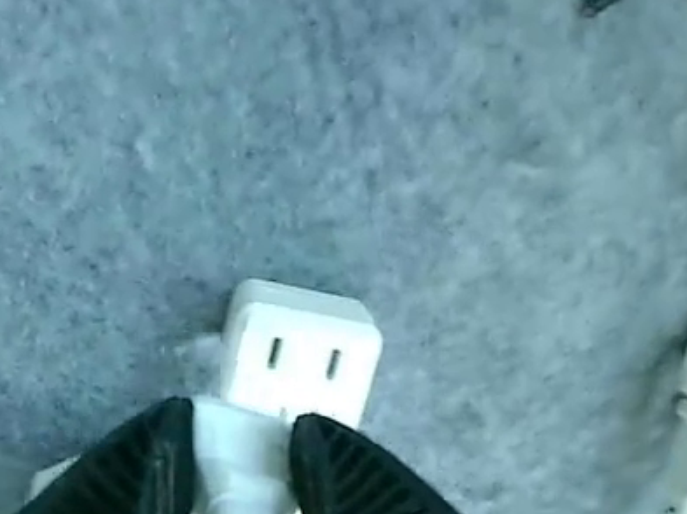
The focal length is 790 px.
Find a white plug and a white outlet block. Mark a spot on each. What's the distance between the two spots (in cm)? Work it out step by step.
White plug: pixel (236, 492), depth: about 11.6 cm
White outlet block: pixel (303, 355), depth: about 15.1 cm
Difference in the image plane: about 1.9 cm
Depth difference = 15.1 - 11.6 = 3.5 cm
Straight-line distance = sqrt(difference in the image plane^2 + depth difference^2) = sqrt(1.9^2 + 3.5^2) = 4.0 cm
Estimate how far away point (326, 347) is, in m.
0.152
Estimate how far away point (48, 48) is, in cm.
15.4
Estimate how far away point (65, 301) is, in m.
0.165
